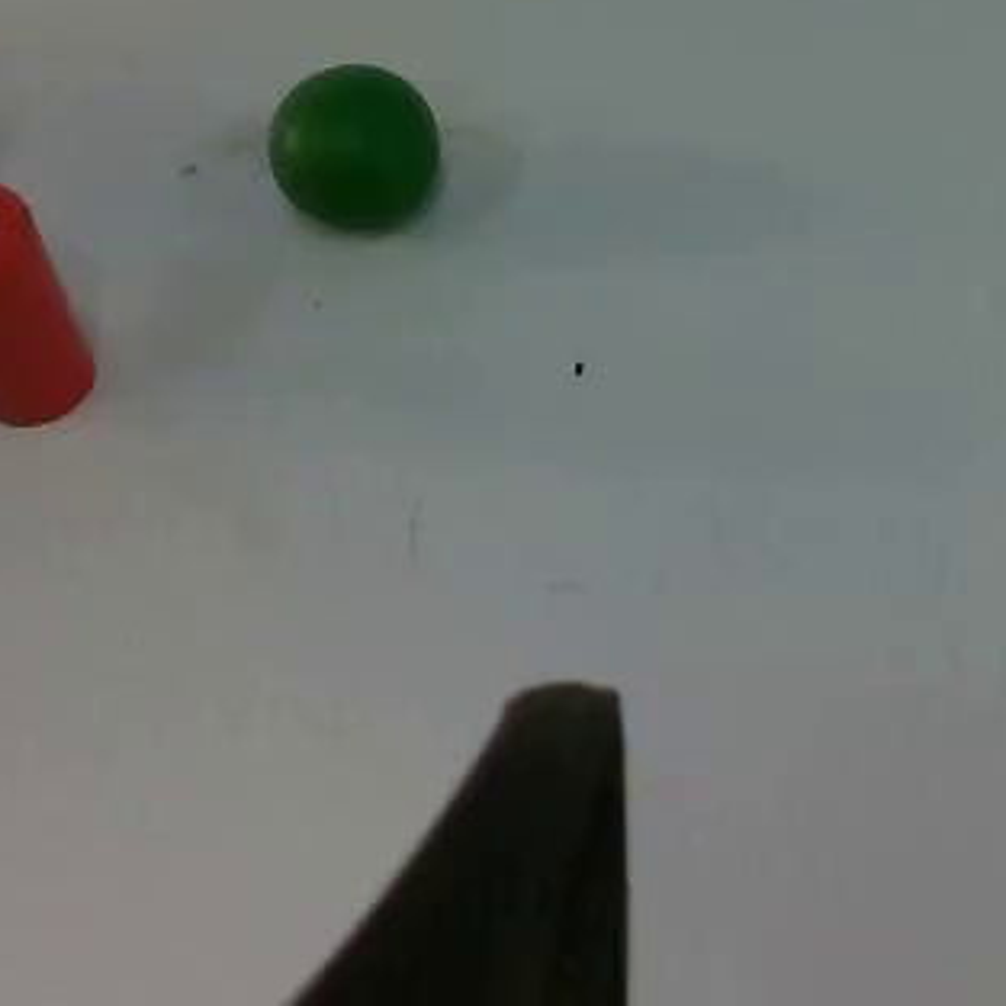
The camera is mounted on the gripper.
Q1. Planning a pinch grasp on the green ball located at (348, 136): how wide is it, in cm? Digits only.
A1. 4.3

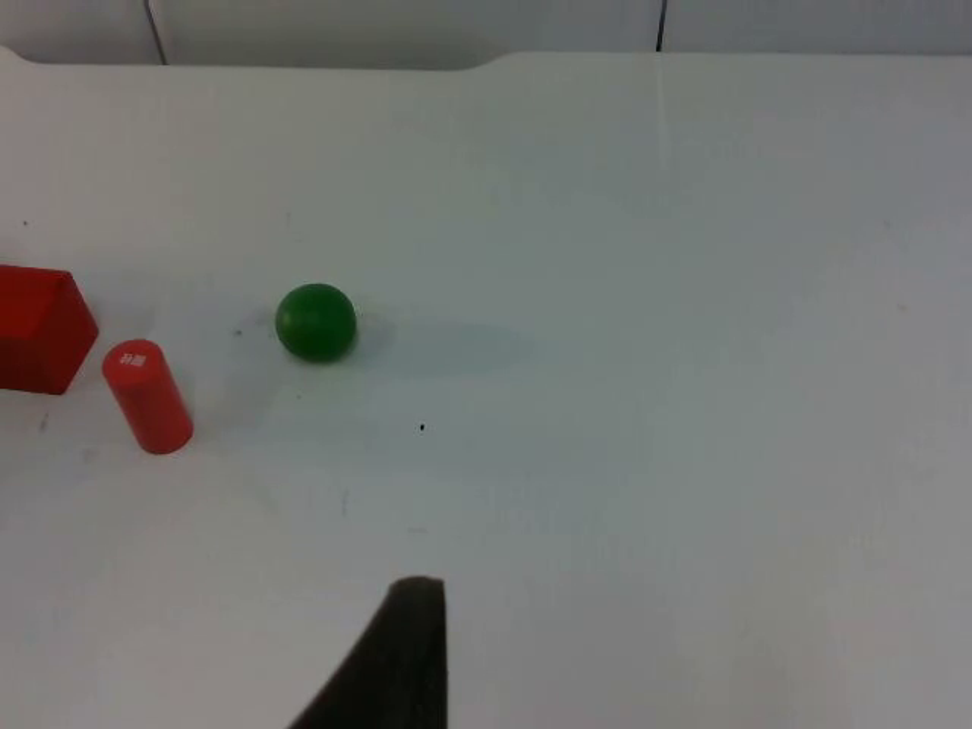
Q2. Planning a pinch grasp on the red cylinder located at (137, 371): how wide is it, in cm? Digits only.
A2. 2.7

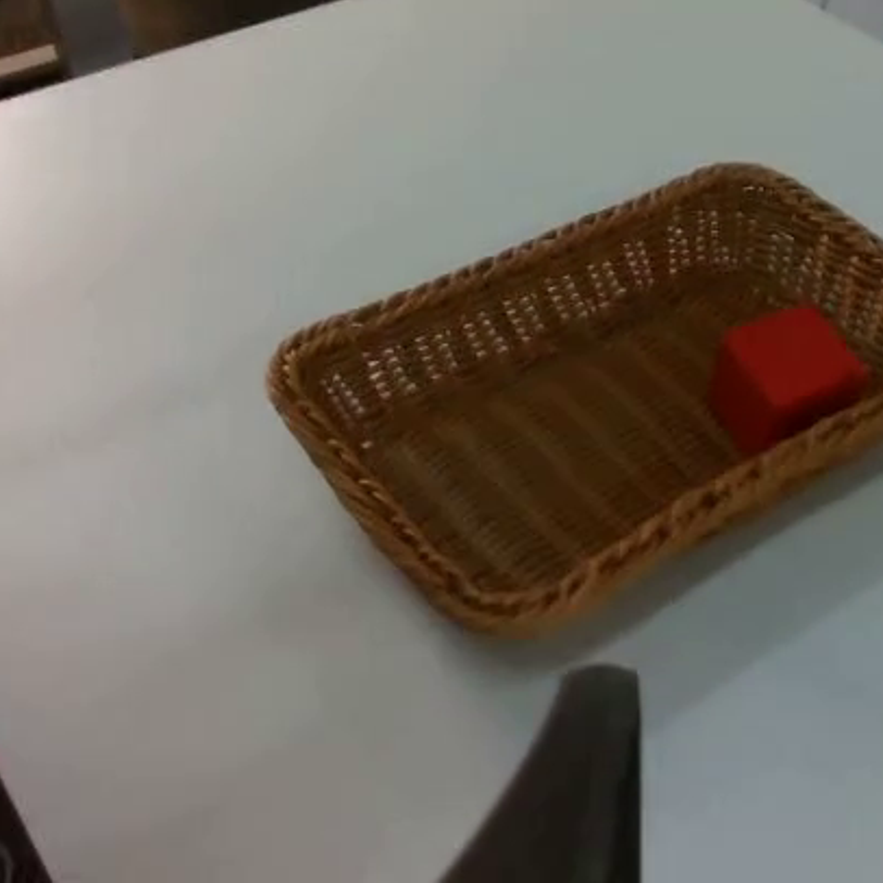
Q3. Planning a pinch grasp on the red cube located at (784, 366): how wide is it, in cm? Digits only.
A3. 6.9

